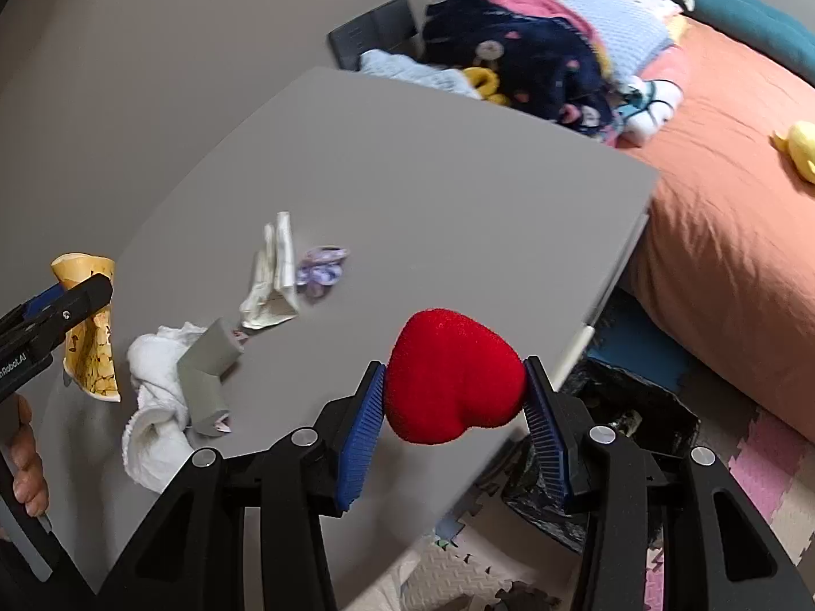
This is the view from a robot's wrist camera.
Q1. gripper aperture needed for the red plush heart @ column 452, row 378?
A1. 44 millimetres.

